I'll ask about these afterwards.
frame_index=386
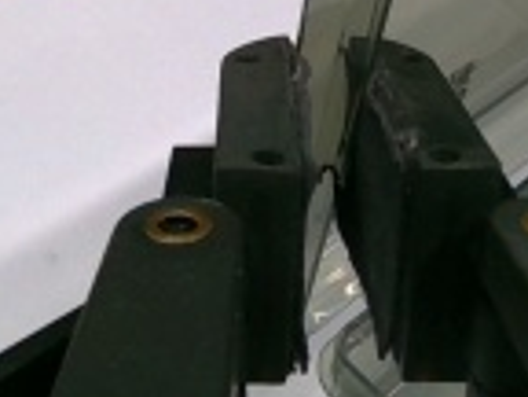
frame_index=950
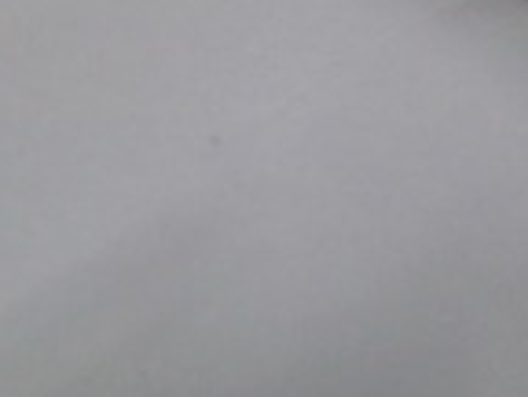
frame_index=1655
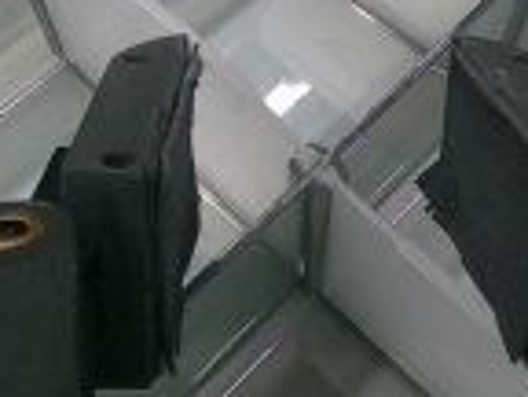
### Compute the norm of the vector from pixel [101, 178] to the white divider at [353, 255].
about 49 millimetres

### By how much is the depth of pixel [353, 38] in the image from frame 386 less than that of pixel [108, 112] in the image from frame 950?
112 millimetres

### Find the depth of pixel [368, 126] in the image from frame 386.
about 93 millimetres

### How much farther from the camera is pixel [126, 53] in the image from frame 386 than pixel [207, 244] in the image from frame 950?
73 millimetres

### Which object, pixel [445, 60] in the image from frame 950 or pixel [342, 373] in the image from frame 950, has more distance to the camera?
pixel [445, 60] in the image from frame 950

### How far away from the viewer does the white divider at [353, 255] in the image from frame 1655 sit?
about 105 millimetres

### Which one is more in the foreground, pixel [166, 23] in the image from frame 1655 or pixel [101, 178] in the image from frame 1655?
pixel [101, 178] in the image from frame 1655

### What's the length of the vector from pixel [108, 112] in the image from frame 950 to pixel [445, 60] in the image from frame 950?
about 88 millimetres

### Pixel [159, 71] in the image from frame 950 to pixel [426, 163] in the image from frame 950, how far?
about 77 millimetres

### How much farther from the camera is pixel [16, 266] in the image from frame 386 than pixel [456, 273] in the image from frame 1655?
66 millimetres

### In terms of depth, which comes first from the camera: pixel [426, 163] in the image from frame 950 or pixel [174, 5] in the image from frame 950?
pixel [426, 163] in the image from frame 950

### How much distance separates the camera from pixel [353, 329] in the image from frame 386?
about 134 millimetres

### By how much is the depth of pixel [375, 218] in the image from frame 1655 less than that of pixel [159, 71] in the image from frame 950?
121 millimetres

